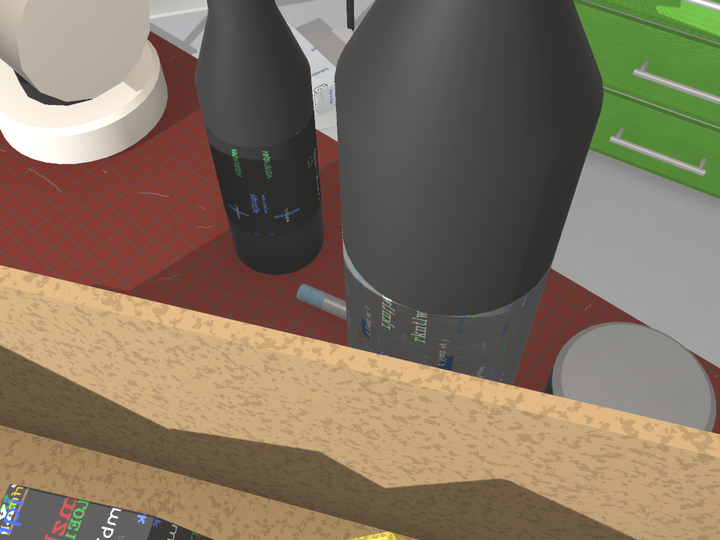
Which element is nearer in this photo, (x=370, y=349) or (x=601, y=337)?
(x=370, y=349)

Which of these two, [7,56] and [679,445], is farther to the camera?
[7,56]

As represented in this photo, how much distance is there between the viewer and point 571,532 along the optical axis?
12.95 inches

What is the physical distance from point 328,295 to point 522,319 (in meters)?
0.179

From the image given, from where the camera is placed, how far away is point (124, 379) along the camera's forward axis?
32.7 cm

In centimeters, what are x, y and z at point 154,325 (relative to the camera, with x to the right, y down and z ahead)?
(-7.4, 2.0, 27.7)

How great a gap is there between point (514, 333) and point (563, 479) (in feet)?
0.205

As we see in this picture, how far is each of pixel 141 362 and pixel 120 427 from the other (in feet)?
0.287

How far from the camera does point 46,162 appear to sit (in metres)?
0.549

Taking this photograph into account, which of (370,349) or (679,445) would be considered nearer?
(679,445)

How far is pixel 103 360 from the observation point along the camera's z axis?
0.316m

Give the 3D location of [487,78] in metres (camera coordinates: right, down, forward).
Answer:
(0.036, -0.054, 0.216)

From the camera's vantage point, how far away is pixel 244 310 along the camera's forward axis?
0.479 meters

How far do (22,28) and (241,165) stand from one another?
165mm

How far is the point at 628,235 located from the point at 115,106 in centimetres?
102.8

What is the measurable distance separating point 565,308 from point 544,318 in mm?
16

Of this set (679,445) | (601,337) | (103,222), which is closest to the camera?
(679,445)

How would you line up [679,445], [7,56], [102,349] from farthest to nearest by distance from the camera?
[7,56] > [102,349] > [679,445]

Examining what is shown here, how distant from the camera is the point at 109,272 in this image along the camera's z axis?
497 mm

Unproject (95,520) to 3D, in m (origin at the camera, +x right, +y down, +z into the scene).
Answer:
(-0.101, 0.096, 0.295)

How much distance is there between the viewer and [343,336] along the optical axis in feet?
1.533

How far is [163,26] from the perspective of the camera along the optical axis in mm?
1694

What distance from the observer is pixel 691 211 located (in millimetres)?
1372
